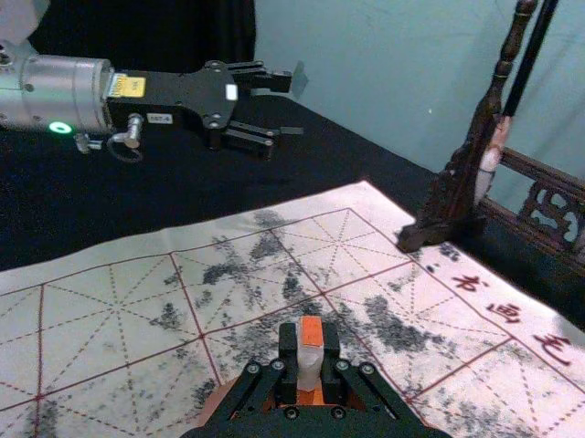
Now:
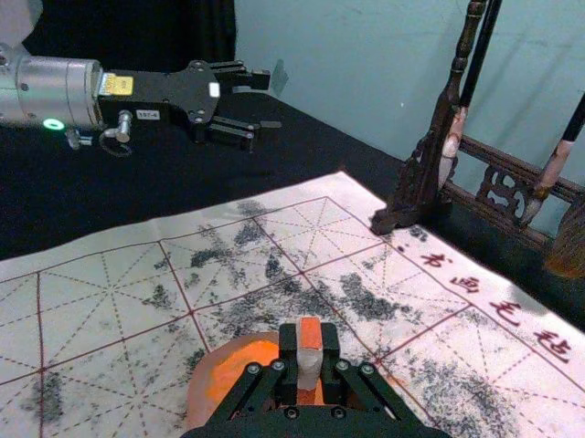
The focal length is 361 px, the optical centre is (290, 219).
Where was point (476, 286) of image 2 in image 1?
[517, 316]
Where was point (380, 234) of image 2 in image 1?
[407, 252]
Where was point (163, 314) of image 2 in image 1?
[171, 336]
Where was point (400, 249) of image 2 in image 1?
[430, 269]
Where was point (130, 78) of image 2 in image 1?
[142, 79]
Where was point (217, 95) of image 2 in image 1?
[234, 98]
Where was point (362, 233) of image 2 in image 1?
[388, 250]
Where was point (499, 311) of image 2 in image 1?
[545, 347]
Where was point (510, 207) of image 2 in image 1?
[560, 229]
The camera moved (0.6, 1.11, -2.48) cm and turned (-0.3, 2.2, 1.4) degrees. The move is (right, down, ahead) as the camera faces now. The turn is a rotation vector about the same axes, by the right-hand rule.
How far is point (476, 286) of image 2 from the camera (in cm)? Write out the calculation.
Match in image 1: (517, 316)
Lens distortion: small
Without the rotation = (517, 316) rotated by (0.3, -2.2, -1.4) degrees = (500, 307)
Shift in x = 500 - 476 = 24 px
Pixels from centre = 500 - 290 = 210 px
Depth = (focal length * move right - pixels from centre * move ahead) / shift = (361 * 0.6 - 210 * (-2.48)) / 24 = (216.6 - (-520.8)) / 24 = 737.4 / 24 = 30.7 cm
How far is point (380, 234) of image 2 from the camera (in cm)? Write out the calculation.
Match in image 1: (407, 252)
Lens distortion: small
Without the rotation = (407, 252) rotated by (0.3, -2.2, -1.4) degrees = (393, 247)
Shift in x = 393 - 380 = 13 px
Pixels from centre = 393 - 290 = 103 px
Depth = (focal length * move right - pixels from centre * move ahead) / shift = (361 * 0.6 - 103 * (-2.48)) / 13 = (216.6 - (-255.44)) / 13 = 472.04 / 13 = 36.3 cm
